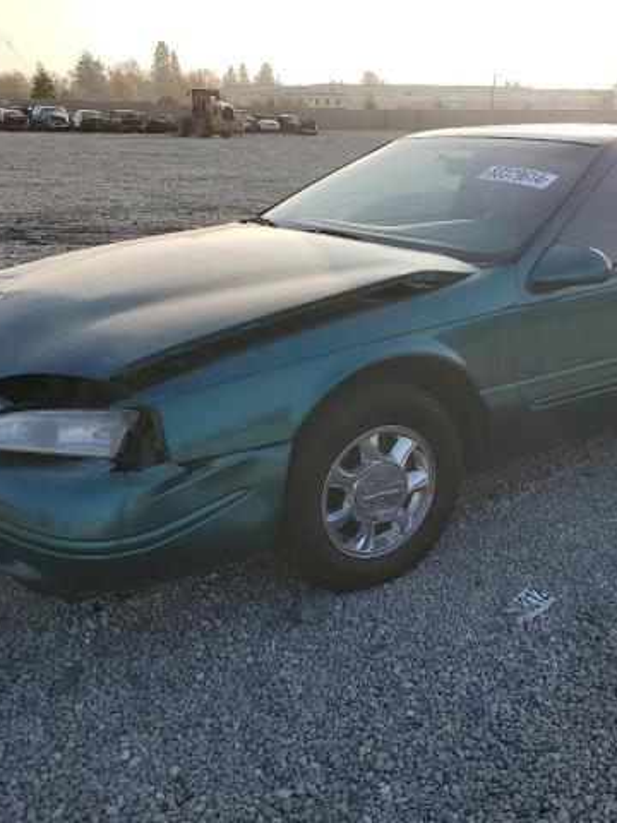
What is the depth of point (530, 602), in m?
2.951
